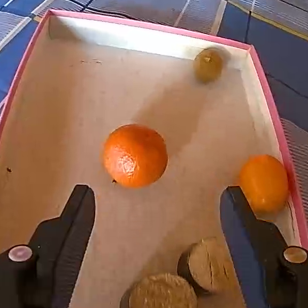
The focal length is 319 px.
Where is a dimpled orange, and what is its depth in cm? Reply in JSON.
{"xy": [134, 156], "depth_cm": 17.7}
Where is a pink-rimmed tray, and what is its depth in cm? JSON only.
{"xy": [268, 106], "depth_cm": 23.9}
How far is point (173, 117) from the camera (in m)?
0.243
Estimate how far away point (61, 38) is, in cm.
26.3
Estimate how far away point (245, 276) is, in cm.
7.7
